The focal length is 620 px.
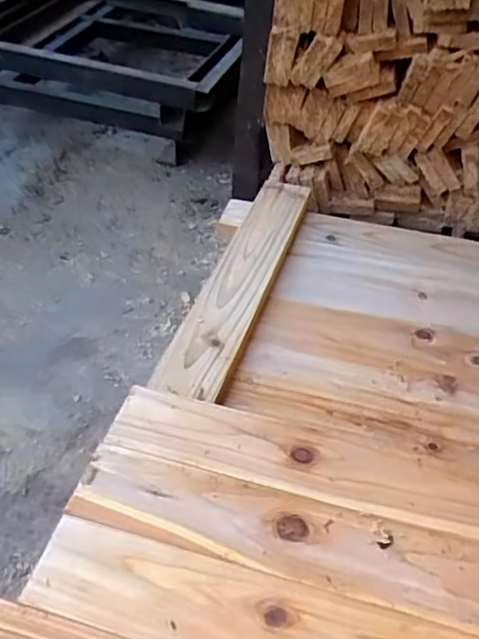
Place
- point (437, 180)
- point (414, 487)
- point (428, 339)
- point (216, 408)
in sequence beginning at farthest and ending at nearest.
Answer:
1. point (437, 180)
2. point (428, 339)
3. point (216, 408)
4. point (414, 487)

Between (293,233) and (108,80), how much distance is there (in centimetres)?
77.8

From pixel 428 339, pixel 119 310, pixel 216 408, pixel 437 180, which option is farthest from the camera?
pixel 119 310

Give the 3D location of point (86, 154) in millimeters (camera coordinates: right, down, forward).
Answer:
(-391, -422, 1558)

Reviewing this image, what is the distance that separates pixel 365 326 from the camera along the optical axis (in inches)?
29.39

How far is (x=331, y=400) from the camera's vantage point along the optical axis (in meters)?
0.66

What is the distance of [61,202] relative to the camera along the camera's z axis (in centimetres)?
137.9

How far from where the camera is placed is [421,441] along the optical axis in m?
0.61

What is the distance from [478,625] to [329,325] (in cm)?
37.1

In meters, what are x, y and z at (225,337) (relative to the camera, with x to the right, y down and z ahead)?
(-0.016, 0.020, 0.691)

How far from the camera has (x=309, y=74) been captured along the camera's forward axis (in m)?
0.92

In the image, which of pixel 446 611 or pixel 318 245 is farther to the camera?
pixel 318 245

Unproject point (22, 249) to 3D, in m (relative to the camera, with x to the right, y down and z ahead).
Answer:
(-0.442, -0.143, 1.246)

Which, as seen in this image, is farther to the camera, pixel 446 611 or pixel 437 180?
pixel 437 180

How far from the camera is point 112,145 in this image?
1628mm

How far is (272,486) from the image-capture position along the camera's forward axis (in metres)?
0.52

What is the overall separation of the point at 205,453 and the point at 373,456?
15.1cm

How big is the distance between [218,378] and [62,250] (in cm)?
72.3

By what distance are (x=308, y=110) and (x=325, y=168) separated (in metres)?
0.10

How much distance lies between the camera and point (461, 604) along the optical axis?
0.46 metres

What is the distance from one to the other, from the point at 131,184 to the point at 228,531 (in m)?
1.12

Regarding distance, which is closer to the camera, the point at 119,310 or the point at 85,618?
the point at 85,618

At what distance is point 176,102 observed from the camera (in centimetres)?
138.2
